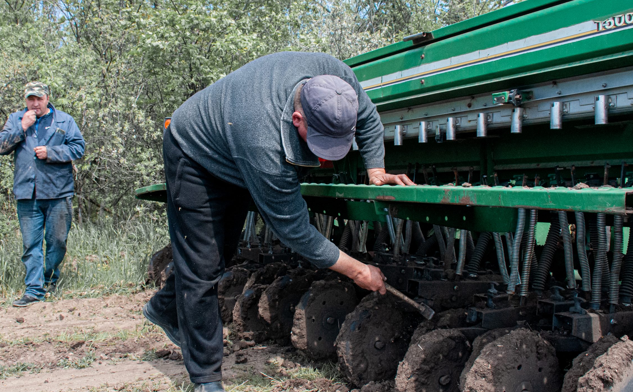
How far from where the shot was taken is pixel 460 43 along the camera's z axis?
3474 mm

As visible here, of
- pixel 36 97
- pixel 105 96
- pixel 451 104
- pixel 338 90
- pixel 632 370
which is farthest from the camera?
pixel 105 96

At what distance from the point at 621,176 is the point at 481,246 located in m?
0.76

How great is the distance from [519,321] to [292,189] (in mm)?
1140

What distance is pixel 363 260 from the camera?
3780 millimetres

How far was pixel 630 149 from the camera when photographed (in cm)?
283

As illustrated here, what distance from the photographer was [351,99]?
2407 millimetres

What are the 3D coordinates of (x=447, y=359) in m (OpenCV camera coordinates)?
(0.57, 0.71, 2.47)

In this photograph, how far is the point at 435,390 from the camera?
2.49 m

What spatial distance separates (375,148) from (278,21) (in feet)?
20.5

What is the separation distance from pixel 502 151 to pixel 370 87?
1162mm

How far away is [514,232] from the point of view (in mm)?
2439

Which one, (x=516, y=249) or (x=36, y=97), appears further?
(x=36, y=97)

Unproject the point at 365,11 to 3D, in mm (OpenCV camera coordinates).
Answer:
(1293, -4845, 15071)

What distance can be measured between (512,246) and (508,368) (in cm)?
55

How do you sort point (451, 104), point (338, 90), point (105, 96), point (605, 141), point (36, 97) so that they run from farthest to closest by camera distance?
point (105, 96) → point (36, 97) → point (451, 104) → point (605, 141) → point (338, 90)

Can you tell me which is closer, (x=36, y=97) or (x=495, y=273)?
(x=495, y=273)

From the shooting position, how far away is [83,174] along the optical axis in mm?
7598

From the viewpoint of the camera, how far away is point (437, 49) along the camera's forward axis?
367 centimetres

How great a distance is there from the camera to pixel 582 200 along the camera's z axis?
5.88 ft

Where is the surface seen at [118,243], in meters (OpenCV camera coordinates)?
(-2.34, 0.56, 6.83)

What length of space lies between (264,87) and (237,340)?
2033 millimetres
